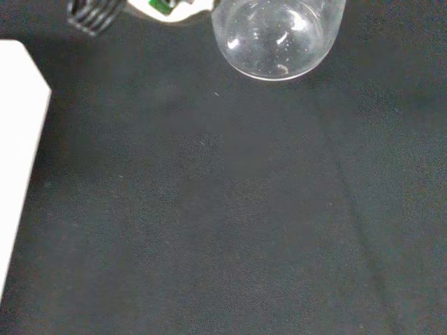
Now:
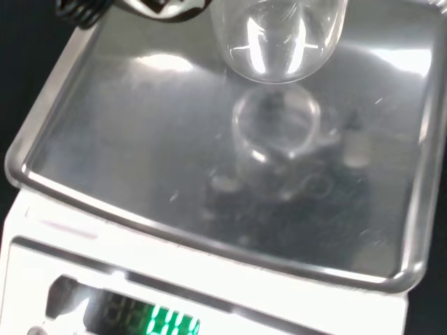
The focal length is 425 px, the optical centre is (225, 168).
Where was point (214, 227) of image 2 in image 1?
out of view
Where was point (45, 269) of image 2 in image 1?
out of view
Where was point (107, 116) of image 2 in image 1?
out of view
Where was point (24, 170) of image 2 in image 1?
out of view
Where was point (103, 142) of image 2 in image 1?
out of view
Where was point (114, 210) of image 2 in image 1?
out of view
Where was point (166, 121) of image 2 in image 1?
out of view
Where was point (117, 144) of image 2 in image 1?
out of view
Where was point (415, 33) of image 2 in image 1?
out of view
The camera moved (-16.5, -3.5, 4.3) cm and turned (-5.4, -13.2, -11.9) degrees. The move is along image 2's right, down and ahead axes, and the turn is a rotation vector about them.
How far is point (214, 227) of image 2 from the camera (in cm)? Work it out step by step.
Same point in image 1: out of view, so can't triangulate
Estimated depth ≈ 19.5 cm
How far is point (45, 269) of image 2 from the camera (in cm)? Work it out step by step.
Same point in image 1: out of view, so can't triangulate
Estimated depth ≈ 21.5 cm
